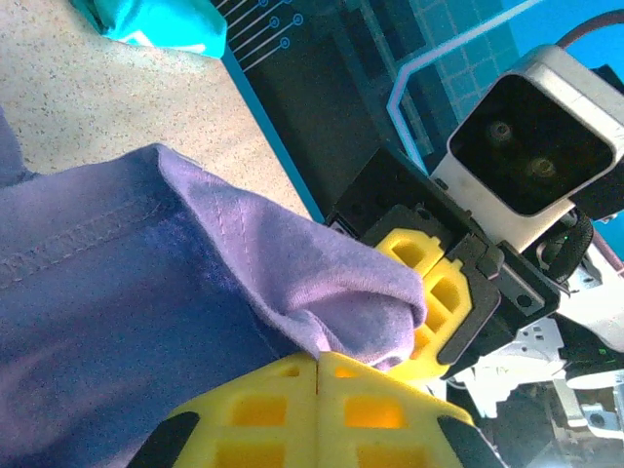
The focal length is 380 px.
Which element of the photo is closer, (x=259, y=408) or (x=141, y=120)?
(x=259, y=408)

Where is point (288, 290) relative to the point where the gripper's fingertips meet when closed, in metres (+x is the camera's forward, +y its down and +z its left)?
(0.009, -0.019, 0.008)

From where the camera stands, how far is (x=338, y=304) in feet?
0.346

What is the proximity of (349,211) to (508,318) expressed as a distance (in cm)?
8.5

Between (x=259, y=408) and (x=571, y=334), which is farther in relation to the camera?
(x=571, y=334)

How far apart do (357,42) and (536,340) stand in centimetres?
50.3

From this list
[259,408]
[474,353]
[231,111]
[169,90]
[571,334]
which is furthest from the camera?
[231,111]

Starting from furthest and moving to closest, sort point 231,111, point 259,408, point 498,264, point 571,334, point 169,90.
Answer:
point 231,111 > point 169,90 > point 571,334 > point 498,264 > point 259,408

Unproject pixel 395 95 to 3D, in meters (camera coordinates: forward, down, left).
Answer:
(0.630, -0.231, -0.139)

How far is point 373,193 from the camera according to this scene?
17.0cm

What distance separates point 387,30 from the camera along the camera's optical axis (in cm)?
59.1

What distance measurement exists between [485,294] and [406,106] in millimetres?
557

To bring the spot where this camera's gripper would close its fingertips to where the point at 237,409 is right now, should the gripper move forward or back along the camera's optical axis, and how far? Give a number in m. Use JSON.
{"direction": "back", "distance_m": 0.024}

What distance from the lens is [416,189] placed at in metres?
0.159

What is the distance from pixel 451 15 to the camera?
554 mm

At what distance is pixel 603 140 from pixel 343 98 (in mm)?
593

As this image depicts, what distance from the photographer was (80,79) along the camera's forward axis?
393 mm

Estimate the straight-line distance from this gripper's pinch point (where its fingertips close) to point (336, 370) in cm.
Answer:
1.5

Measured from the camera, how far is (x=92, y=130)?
385 mm

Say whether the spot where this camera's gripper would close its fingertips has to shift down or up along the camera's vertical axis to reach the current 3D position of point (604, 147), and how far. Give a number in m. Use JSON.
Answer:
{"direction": "up", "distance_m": 0.059}

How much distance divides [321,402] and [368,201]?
118mm

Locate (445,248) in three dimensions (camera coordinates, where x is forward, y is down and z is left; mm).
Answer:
(146, 6, -51)

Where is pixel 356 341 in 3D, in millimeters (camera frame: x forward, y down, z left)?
(101, 29, -12)

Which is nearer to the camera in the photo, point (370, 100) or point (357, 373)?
point (357, 373)

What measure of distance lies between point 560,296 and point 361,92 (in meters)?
0.559

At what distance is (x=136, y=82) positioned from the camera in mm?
457

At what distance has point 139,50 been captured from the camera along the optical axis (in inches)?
18.79
